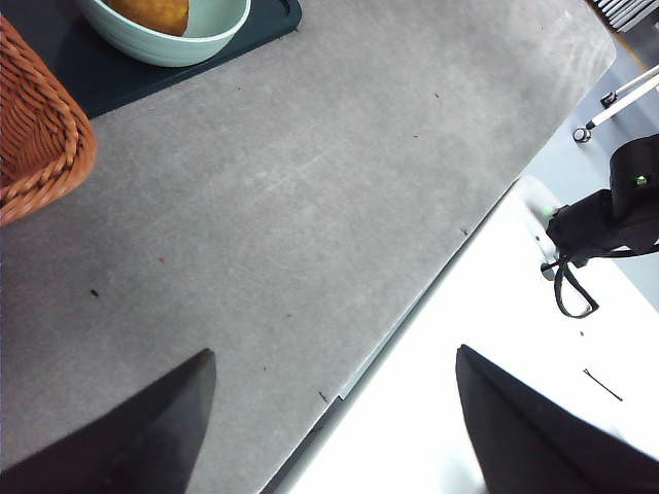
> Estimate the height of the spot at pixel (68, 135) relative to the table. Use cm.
6.2 centimeters
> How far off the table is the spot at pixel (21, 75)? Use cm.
5.9 centimeters
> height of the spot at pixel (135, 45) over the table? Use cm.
4.0 centimeters
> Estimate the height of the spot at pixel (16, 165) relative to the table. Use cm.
1.8 centimeters
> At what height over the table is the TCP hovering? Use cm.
18.8 centimeters
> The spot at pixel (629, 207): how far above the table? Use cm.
9.8 centimeters
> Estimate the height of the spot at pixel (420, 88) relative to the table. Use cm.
0.0 centimeters
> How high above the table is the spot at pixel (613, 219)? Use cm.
7.5 centimeters
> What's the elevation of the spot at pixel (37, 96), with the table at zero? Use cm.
5.8 centimeters
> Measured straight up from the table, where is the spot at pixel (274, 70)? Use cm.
0.0 centimeters
